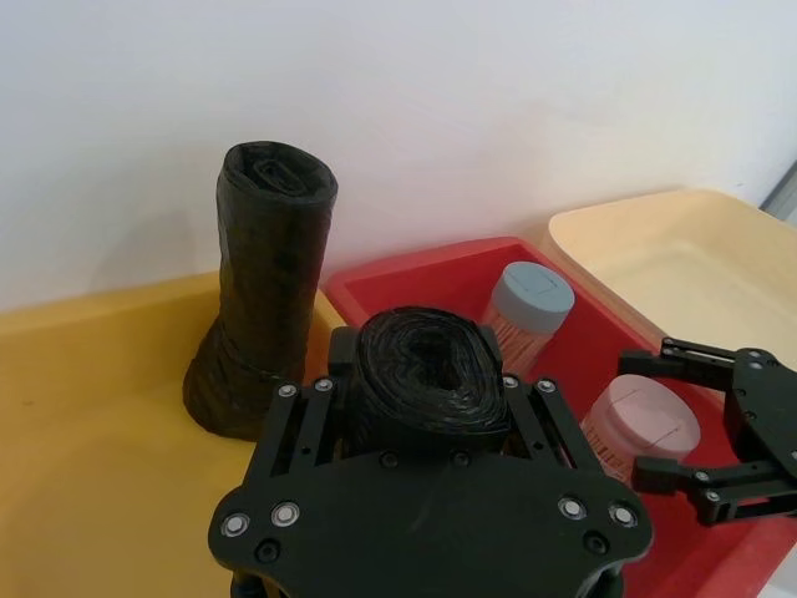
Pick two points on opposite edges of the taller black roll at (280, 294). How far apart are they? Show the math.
True size ≈ 4.4 cm
Opposite edges: (219, 284), (314, 301)
Apparent size = √((314 - 219)² + (301 - 284)²) = 97 px
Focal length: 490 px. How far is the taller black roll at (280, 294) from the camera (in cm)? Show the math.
Depth = focal length · true size / apparent size = 490 · 4.4 / 97 = 22.2 cm
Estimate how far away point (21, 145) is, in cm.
18.1
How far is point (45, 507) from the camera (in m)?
0.228
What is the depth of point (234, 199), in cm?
19.3
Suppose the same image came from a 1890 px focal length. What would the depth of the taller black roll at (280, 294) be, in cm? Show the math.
Depth = focal length · true size / apparent size = 1890 · 4.4 / 97 = 85.7 cm
